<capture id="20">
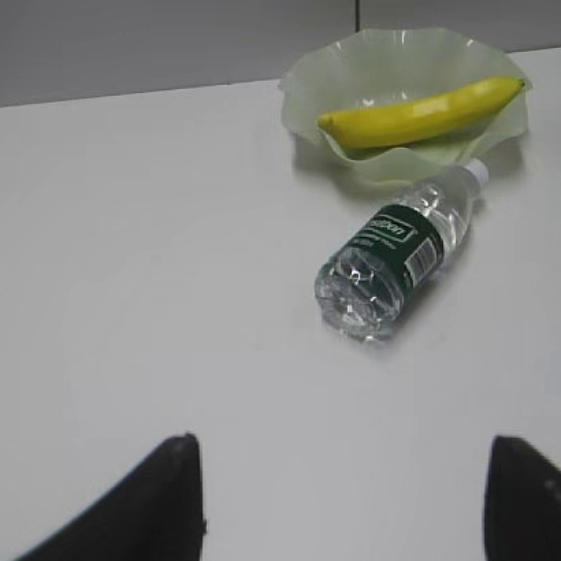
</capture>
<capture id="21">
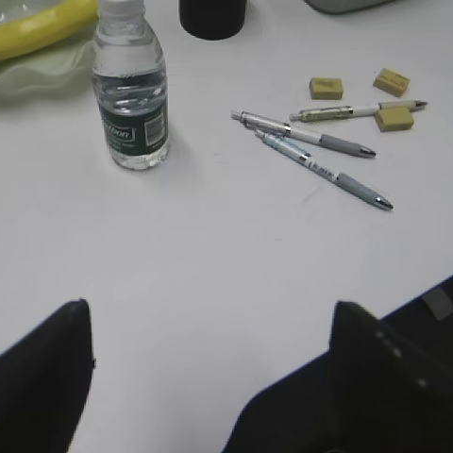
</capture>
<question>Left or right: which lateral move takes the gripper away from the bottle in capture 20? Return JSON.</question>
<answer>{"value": "left"}</answer>
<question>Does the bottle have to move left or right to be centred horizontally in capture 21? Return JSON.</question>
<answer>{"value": "right"}</answer>
